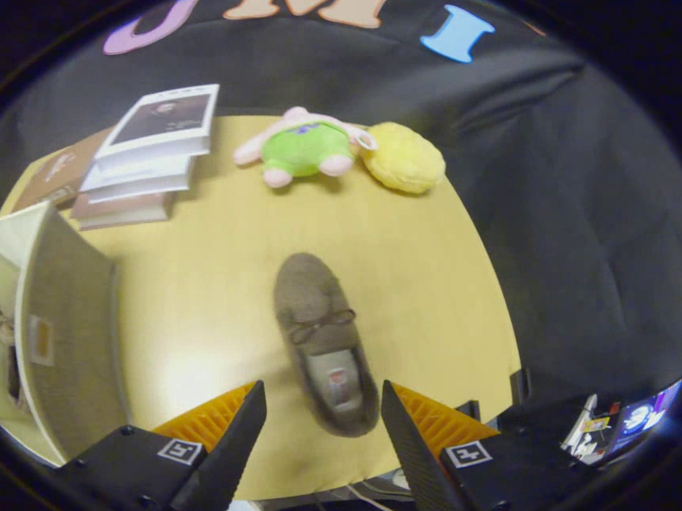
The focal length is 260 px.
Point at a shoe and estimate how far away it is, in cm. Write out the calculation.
Position in the image: (317, 316)
Edge pixels: (290, 357), (357, 334)
Apparent span = √((357 − 290)² + (357 − 334)²) = 71 px
Actual span ≈ 6.8 cm
Distance = focal length × actual span / apparent span = 260 × 6.8 / 71 = 24.9 cm
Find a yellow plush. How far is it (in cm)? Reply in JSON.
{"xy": [405, 164], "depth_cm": 38.7}
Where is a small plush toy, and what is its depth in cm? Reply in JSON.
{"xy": [302, 146], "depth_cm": 31.6}
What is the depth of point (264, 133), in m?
0.35
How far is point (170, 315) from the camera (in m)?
0.26
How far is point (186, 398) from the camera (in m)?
0.22
